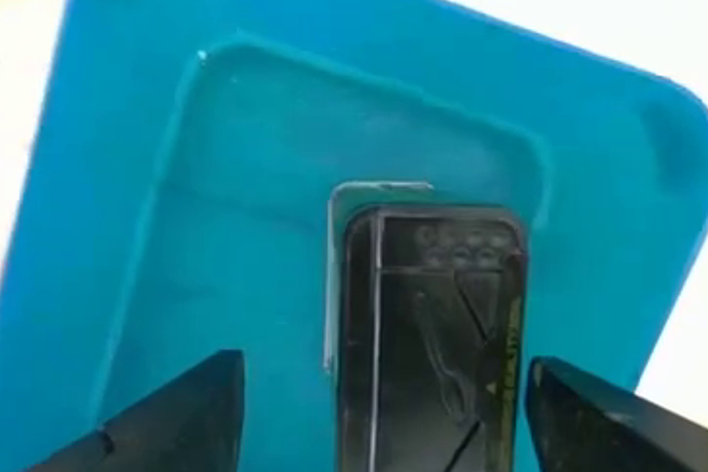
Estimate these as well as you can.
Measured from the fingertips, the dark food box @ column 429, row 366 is 0.7 cm away.
